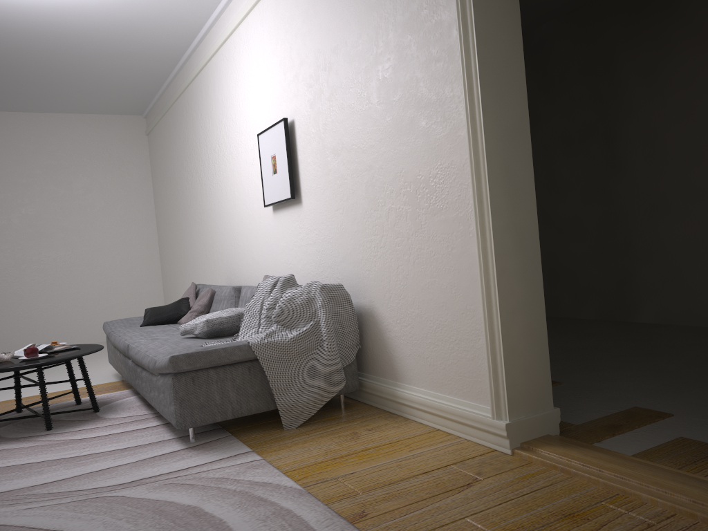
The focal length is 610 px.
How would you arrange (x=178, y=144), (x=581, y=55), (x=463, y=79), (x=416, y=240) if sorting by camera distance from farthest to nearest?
1. (x=178, y=144)
2. (x=581, y=55)
3. (x=416, y=240)
4. (x=463, y=79)

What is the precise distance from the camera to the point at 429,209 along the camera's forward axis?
9.87ft

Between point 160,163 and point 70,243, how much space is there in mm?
1664

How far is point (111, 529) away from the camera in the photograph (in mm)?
2219

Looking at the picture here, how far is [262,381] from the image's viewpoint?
336cm

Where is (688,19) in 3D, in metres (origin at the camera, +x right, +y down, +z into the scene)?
(2.66, -2.12, 5.25)

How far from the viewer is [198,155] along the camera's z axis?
6660mm

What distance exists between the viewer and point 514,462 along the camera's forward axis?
8.36ft

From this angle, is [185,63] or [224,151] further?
[185,63]

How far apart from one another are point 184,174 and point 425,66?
16.4ft

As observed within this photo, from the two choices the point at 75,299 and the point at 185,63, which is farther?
the point at 75,299

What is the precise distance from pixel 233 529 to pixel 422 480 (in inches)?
29.6

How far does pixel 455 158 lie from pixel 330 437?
1529 millimetres

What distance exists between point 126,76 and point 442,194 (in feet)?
18.5

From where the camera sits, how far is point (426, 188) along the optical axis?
301cm

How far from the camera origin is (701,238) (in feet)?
17.5

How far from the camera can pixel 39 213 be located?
8.29 metres

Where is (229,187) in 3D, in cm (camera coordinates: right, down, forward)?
(-140, -75, 578)

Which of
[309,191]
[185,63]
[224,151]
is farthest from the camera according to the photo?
[185,63]

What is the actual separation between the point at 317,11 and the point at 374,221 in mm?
1454

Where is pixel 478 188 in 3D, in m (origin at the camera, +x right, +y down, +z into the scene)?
(0.43, -0.34, 2.65)

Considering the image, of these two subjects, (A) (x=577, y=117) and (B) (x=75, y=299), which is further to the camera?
(B) (x=75, y=299)

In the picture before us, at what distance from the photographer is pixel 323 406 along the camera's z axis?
3.76 m
